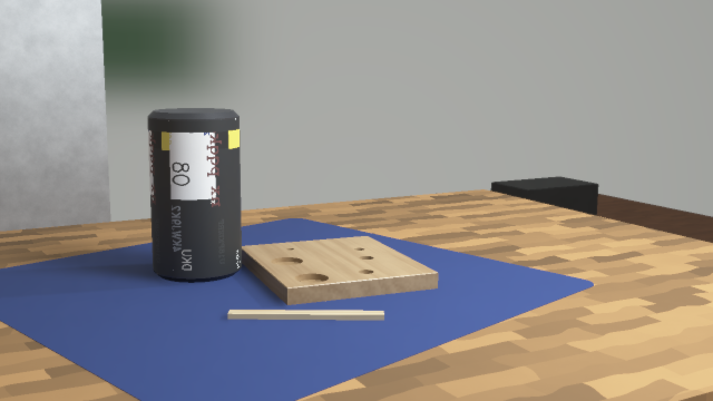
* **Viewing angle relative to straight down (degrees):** 80
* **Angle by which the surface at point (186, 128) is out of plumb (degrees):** 0
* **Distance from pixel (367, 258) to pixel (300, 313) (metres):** 0.124
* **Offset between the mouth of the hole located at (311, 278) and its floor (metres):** 0.004
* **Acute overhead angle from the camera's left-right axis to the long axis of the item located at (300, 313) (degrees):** 0
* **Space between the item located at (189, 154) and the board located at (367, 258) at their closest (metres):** 0.005
